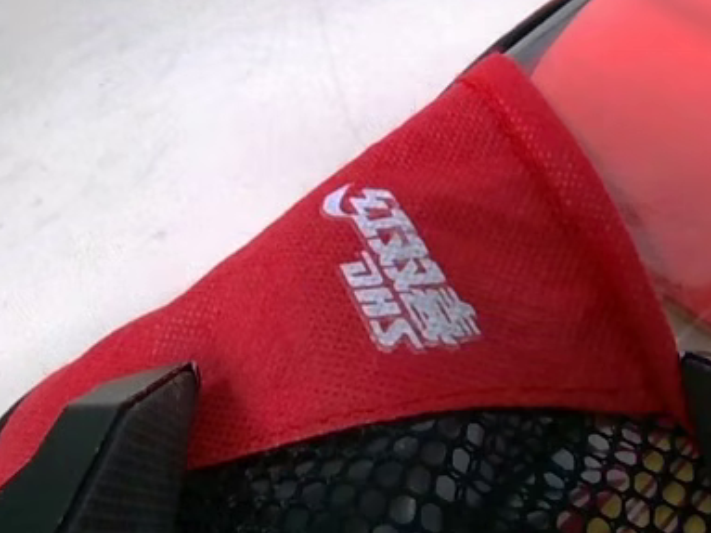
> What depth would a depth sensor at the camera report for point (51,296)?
approximately 0.163 metres
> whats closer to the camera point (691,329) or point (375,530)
point (375,530)
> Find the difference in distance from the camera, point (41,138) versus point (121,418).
approximately 0.110 metres
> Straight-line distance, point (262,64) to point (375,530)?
approximately 0.128 metres
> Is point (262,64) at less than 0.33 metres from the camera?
yes
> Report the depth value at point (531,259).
approximately 0.116 metres
